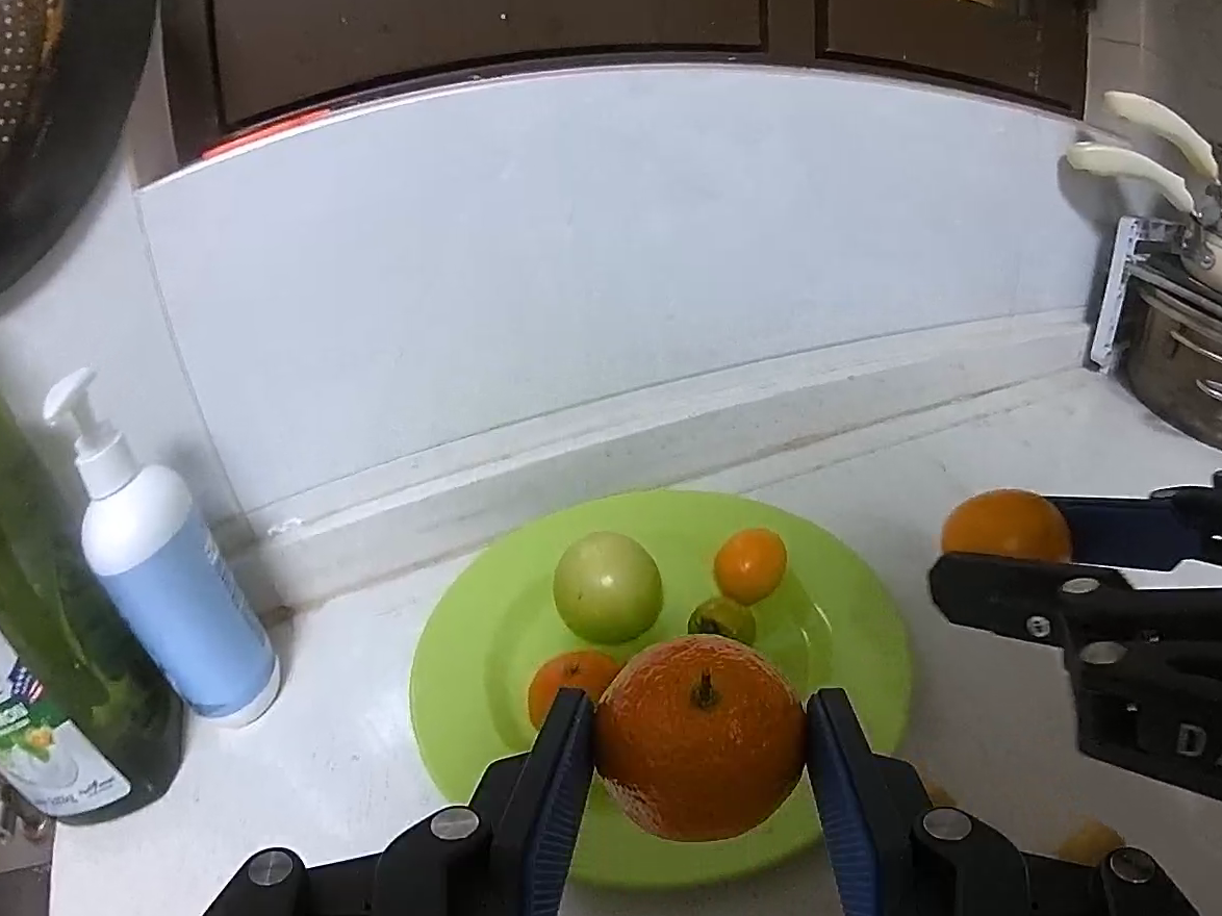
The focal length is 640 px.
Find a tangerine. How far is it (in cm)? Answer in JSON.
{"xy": [697, 724], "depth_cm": 10.2}
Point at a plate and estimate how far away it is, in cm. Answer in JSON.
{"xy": [831, 626], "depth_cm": 29.2}
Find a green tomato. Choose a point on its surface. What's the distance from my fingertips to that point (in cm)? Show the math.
Where the fingertips would meet: pixel (697, 708), depth ≈ 13.1 cm
Green tomato: pixel (605, 588), depth ≈ 27.8 cm
Forward = object depth - fingertip depth = 27.8 - 13.1 = 14.7 cm
Right of the fingertips ≈ -4.1 cm
Down from the fingertips ≈ -1.4 cm
Distance = √(forward² + right² + down²) = √(14.7² + (-4.1)² + (-1.4)²) = 15.3 cm
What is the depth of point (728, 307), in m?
0.369
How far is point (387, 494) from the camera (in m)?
0.329
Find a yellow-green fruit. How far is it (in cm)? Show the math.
Position in the image: (720, 616)
Edge pixels: (693, 612), (756, 625)
Span in the image = √((756 - 693)² + (625 - 612)²) = 64 px
True span ≈ 2.8 cm
Depth = focal length × true span / span in the image = 640 × 2.8 / 64 = 28.0 cm
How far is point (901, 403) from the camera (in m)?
0.463
